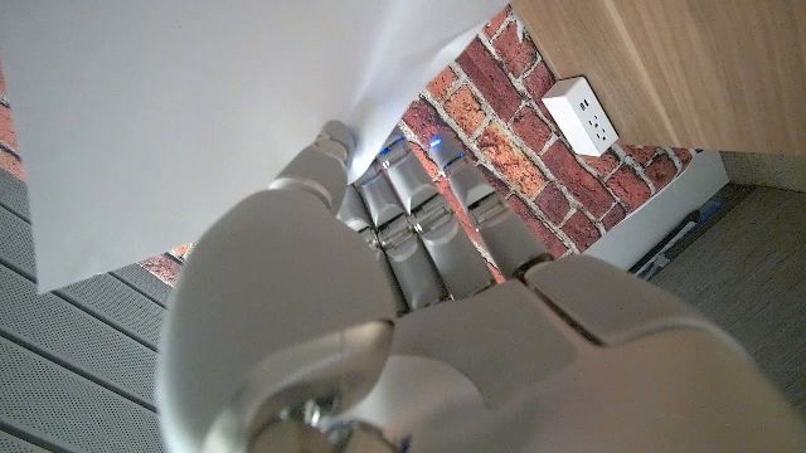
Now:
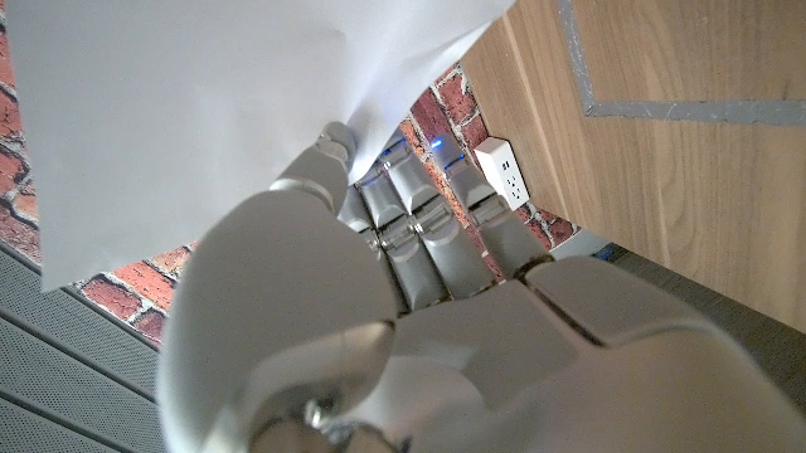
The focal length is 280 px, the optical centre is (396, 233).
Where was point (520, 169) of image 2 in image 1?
[603, 104]
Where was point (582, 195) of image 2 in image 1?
[699, 105]
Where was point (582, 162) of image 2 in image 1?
[696, 61]
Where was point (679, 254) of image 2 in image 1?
out of view
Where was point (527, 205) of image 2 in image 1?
[612, 149]
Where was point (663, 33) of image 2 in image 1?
out of view
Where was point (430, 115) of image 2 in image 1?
[486, 74]
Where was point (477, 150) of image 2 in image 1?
[546, 98]
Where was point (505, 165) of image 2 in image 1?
[584, 104]
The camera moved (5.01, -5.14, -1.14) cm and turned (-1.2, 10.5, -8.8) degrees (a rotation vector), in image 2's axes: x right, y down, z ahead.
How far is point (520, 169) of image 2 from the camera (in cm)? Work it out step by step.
Same point in image 1: (603, 104)
Lens distortion: small, but non-square pixels can throw off triangulation
Depth by eye ≈ 58.8 cm
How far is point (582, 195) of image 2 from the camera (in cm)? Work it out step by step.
Same point in image 1: (699, 105)
Lens distortion: small, but non-square pixels can throw off triangulation
Depth by eye ≈ 45.3 cm
